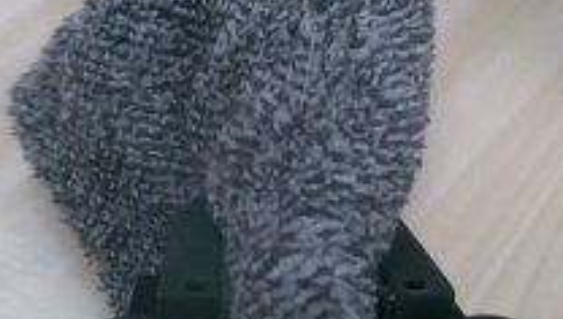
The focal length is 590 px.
the spot at pixel 347,117 camera range = 8.2 centimeters
distance from camera to the spot at pixel 342,77 = 8.3 centimeters
the spot at pixel 117,171 z distance from camera = 9.5 centimeters
the spot at pixel 179,244 range from camera = 8.2 centimeters
the spot at pixel 307,247 z distance from camera = 7.5 centimeters
sensor-to-spot at pixel 147,201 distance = 9.6 centimeters
the spot at pixel 307,247 → the spot at pixel 147,201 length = 3.3 centimeters
